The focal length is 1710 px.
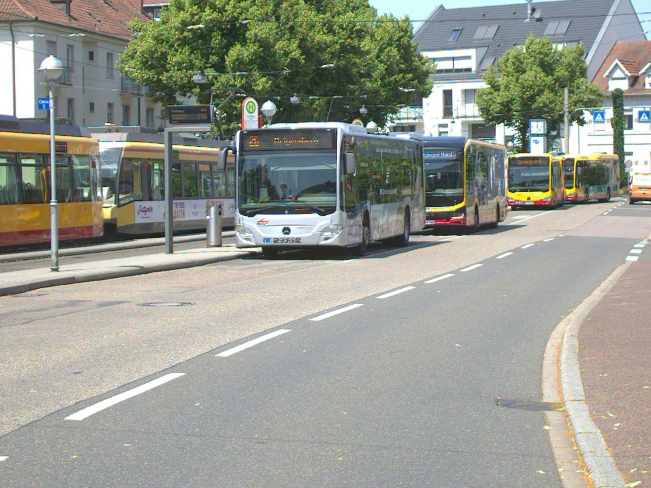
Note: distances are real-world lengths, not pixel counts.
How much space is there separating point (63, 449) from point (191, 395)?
273 centimetres

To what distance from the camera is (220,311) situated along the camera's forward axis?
21435 mm

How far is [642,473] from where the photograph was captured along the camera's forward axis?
9593 millimetres

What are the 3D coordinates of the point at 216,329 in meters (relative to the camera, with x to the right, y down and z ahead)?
(-1.21, 0.94, 18.92)

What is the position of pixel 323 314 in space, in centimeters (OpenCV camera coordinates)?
(-2, 86, 2125)

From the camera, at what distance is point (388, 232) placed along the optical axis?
135 ft

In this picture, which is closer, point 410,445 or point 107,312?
point 410,445

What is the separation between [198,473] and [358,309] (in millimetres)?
12872

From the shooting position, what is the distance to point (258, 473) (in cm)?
952

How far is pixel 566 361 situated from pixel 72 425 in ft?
20.9

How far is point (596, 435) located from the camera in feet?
36.6

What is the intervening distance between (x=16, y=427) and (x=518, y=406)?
3937mm

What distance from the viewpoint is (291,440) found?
10.7 m

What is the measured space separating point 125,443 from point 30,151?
1252 inches

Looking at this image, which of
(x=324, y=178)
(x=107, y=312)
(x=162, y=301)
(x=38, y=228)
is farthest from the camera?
(x=38, y=228)

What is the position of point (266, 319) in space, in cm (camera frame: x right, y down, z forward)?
(-70, 89, 2043)

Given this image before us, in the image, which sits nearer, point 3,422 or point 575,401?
point 3,422

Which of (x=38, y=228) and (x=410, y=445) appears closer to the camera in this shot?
(x=410, y=445)

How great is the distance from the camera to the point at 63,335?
708 inches

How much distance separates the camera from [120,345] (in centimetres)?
1687

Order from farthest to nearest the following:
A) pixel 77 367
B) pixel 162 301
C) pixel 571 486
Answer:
1. pixel 162 301
2. pixel 77 367
3. pixel 571 486

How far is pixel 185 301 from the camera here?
2344cm

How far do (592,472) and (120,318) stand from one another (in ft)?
37.3
